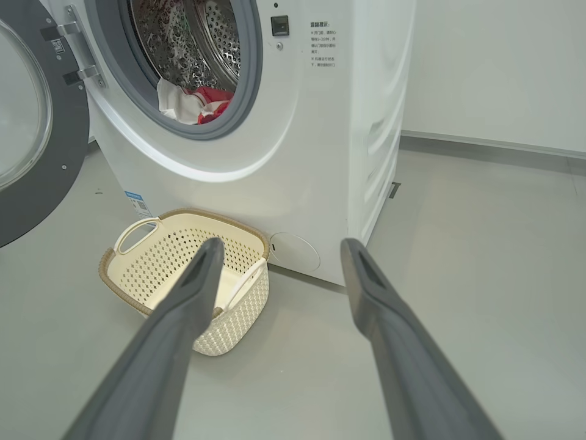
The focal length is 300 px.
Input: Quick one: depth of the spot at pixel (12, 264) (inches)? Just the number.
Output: 30.2
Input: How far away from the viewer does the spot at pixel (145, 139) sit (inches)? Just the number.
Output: 24.1
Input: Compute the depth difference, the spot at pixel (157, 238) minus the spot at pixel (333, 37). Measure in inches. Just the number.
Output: 10.9
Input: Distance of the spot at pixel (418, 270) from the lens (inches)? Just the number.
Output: 26.5
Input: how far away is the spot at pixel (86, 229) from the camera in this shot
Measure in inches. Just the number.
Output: 34.2
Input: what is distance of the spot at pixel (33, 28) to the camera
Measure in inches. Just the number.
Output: 17.6
